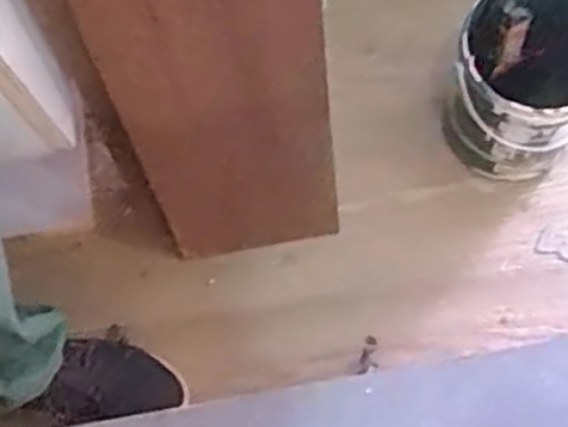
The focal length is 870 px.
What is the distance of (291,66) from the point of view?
782mm

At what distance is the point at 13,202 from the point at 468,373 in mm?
841

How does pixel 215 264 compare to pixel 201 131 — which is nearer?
pixel 201 131

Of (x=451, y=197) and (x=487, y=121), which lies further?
(x=451, y=197)

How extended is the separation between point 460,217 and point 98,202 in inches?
19.96

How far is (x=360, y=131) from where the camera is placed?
4.207 feet

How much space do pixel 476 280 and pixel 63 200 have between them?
55.2 centimetres

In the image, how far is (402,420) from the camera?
43.2cm

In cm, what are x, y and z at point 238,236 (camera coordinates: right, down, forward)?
(-6.0, 3.1, 114.1)

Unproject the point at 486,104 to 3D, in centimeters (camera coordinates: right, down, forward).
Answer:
(23.5, -12.7, 101.5)

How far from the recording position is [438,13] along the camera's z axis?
1333 millimetres

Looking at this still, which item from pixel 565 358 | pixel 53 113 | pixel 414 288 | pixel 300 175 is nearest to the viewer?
pixel 565 358

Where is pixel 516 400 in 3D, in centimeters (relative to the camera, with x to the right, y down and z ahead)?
(11.5, 9.2, 42.9)

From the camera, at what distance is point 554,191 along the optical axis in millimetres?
1181

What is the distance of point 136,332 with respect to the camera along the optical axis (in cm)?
114.0

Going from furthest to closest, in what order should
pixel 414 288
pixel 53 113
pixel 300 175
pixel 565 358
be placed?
pixel 414 288 → pixel 300 175 → pixel 53 113 → pixel 565 358

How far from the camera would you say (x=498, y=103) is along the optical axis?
3.272 ft

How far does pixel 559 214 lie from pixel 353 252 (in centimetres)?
28.4

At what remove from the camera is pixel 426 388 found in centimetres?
43.3

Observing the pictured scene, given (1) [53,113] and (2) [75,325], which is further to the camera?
(2) [75,325]

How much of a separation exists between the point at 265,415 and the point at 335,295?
699 millimetres

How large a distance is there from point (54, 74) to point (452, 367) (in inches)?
20.80

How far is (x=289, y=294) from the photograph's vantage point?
114.9 cm
